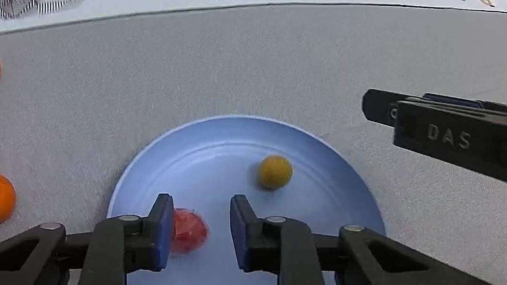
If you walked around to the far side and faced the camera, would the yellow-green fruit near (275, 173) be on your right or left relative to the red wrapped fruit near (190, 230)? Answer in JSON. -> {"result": "left"}
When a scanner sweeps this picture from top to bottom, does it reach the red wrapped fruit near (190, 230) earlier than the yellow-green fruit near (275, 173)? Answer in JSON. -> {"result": "no"}
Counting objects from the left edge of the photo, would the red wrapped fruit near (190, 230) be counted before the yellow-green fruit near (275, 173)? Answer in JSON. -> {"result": "yes"}
